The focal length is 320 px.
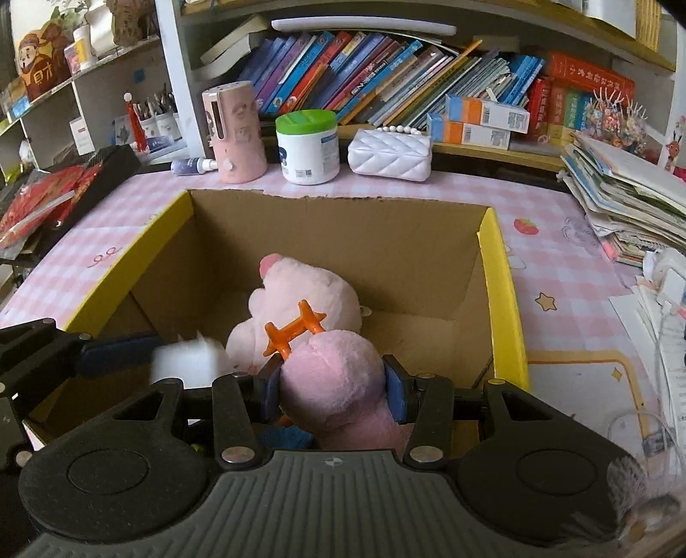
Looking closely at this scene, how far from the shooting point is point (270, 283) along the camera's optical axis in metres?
0.219

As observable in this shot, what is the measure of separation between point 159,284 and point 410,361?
0.209m

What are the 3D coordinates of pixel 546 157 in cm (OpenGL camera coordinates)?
(40.1, 23.8, -46.4)

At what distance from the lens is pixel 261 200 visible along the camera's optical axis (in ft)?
0.765

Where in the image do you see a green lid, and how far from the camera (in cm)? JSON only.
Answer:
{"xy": [306, 123], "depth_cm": 41.3}

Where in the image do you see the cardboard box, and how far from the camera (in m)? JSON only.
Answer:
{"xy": [493, 275], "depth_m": 0.165}

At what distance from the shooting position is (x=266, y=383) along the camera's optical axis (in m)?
0.101

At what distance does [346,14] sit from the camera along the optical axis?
430mm

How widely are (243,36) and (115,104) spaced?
55.7cm

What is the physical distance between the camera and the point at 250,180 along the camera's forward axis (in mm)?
508

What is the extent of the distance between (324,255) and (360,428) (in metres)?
0.163

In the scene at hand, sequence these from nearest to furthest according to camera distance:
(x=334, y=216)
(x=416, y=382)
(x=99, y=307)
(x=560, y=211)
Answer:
(x=416, y=382) < (x=99, y=307) < (x=334, y=216) < (x=560, y=211)

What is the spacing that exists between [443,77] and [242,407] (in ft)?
1.951

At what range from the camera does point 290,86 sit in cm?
52.6

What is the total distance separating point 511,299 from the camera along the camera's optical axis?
0.450 ft

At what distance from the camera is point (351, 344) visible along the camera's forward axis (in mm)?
117

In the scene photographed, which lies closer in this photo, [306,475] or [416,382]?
[306,475]

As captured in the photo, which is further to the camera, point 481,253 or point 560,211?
point 560,211

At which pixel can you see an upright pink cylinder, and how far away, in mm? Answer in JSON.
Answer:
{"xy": [236, 133], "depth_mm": 447}

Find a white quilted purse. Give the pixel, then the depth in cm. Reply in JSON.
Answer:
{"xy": [390, 153], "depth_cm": 43.6}

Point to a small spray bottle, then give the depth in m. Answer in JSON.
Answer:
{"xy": [193, 165], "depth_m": 0.546}

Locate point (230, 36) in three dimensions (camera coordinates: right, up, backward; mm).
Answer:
(-186, 461, -442)

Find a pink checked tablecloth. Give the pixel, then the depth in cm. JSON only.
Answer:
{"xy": [570, 275], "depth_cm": 30.7}
